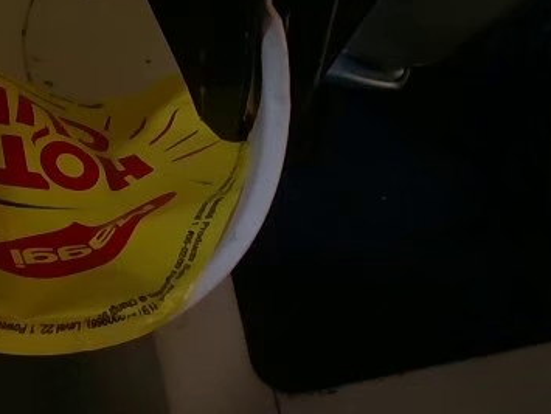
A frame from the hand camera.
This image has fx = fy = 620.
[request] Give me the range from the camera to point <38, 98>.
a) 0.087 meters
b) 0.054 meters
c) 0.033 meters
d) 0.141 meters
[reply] d) 0.141 meters
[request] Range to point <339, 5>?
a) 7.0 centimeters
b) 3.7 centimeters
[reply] a) 7.0 centimeters
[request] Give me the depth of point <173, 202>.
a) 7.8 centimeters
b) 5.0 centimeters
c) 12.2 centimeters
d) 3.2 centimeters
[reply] c) 12.2 centimeters
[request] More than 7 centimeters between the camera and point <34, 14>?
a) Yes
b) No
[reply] a) Yes
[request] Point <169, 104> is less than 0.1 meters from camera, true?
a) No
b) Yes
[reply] a) No
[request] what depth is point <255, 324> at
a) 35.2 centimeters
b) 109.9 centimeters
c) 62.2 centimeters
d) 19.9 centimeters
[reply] c) 62.2 centimeters
